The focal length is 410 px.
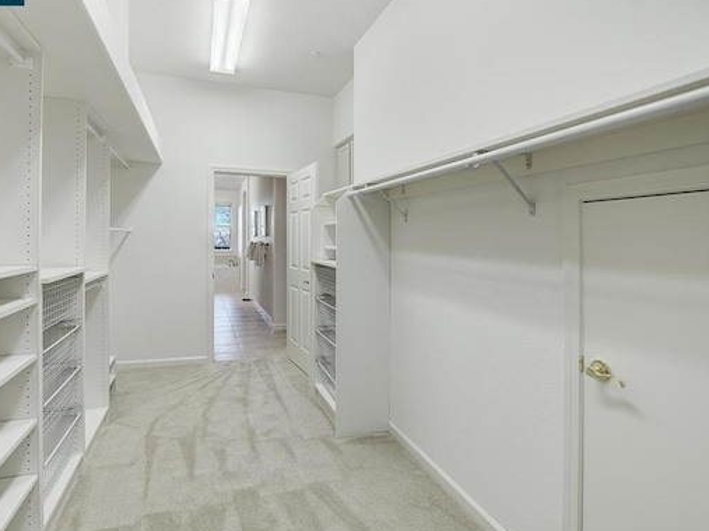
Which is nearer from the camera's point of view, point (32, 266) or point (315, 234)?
point (32, 266)

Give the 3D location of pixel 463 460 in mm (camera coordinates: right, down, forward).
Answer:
(557, 1015, 2167)

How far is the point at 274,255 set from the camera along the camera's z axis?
6.67 m

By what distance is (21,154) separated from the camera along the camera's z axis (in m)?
1.57

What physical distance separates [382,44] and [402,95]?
2.06ft

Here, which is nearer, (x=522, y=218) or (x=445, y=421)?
(x=522, y=218)

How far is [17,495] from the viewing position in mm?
1484

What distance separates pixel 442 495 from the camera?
2.26 m

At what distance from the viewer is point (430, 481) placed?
2384 millimetres

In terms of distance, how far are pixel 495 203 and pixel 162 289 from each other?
368 cm

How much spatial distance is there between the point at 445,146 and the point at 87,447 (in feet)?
9.28

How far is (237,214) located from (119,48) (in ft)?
34.0

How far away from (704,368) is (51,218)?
299 cm

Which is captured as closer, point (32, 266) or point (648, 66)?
point (648, 66)

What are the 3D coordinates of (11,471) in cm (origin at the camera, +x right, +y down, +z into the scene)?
(-144, 87, 159)

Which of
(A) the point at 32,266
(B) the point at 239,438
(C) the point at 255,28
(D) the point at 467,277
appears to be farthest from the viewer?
(C) the point at 255,28

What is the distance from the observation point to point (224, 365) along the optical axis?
439 cm

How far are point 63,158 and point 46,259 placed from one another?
606 mm

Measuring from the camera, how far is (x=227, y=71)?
405 cm

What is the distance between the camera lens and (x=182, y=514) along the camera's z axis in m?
1.98

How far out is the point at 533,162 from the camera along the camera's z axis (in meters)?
1.68

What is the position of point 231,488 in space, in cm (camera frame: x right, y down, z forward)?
(-70, 125, 222)

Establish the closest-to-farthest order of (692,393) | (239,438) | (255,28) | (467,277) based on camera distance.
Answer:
(692,393)
(467,277)
(239,438)
(255,28)
